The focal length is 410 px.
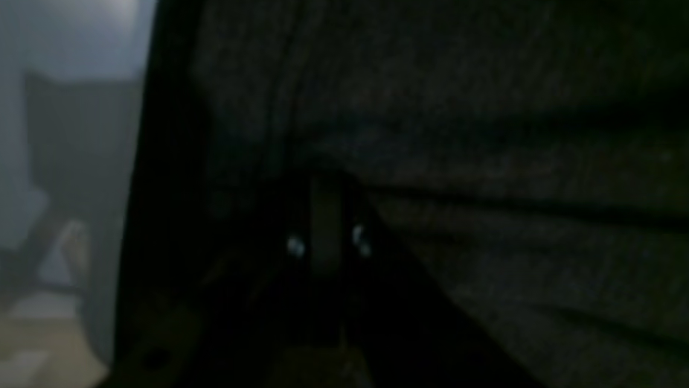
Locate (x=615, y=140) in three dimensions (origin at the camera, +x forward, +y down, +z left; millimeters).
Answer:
(110, -14, -70)

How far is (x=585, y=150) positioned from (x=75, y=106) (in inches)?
5.17

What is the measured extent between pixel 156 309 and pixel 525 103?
0.392 feet

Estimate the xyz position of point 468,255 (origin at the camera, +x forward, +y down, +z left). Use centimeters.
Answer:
(11.4, 1.7, -3.4)

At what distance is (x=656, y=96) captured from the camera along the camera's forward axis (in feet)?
0.361

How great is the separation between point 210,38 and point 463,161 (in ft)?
0.231

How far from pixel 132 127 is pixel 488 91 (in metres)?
0.092

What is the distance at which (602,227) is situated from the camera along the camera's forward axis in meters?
0.113

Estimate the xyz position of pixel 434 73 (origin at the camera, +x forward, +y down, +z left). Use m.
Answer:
(0.106, -0.030, -0.023)

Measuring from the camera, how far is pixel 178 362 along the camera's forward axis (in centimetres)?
5.9

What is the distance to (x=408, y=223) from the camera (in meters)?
0.111

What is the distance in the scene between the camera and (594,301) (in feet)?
0.390

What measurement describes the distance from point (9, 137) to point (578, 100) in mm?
151

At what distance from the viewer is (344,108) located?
0.350ft

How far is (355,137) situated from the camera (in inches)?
4.14

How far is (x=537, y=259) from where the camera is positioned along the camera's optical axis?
0.115 metres

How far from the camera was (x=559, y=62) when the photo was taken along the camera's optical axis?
0.351ft

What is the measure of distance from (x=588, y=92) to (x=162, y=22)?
4.24 inches
